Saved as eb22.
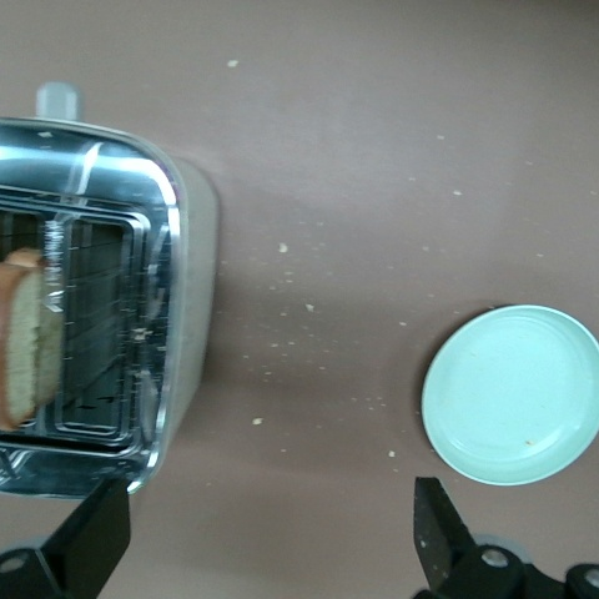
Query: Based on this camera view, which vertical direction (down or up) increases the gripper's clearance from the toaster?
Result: down
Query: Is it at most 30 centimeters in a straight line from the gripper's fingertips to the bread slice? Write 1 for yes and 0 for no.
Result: 1
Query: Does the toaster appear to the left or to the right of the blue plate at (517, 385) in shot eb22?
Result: left
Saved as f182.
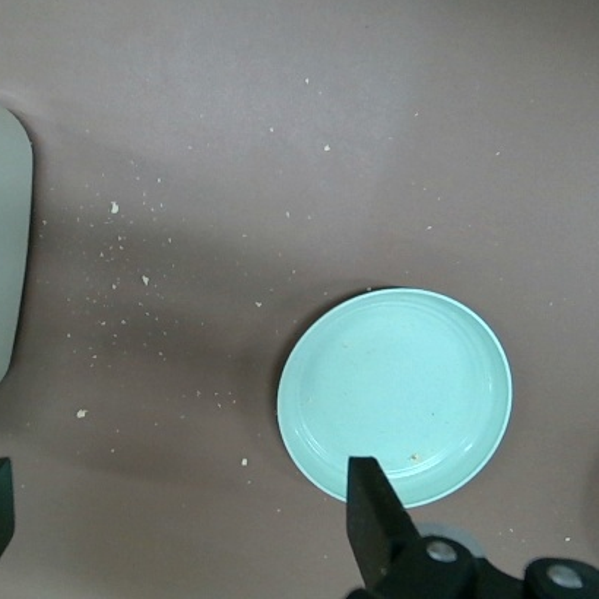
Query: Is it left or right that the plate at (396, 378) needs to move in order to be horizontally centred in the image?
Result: left
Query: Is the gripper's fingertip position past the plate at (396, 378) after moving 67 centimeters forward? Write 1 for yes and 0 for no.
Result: 1
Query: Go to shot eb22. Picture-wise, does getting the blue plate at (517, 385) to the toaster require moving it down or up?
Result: up
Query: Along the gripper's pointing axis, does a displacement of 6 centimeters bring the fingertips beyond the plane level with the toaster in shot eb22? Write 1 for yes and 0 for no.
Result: 0
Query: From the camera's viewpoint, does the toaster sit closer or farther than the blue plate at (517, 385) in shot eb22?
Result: closer
